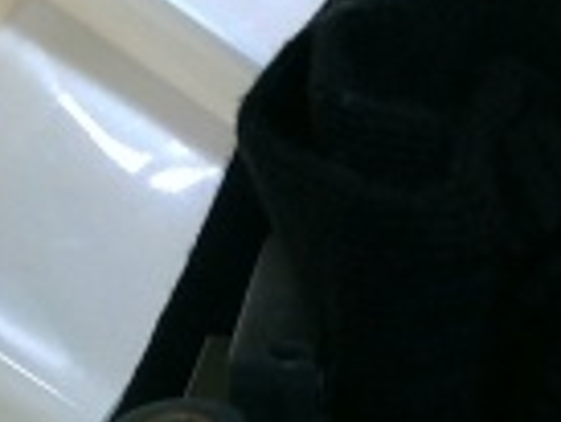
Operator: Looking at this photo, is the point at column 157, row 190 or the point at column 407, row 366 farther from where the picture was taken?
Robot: My answer is the point at column 157, row 190.
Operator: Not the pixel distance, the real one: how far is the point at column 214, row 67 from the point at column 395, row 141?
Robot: It's about 6.2 centimeters.
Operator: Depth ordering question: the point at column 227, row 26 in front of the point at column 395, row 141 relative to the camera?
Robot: no
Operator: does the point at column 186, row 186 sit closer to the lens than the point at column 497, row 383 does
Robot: no
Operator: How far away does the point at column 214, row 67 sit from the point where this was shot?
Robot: The point at column 214, row 67 sits about 13.2 centimeters away.
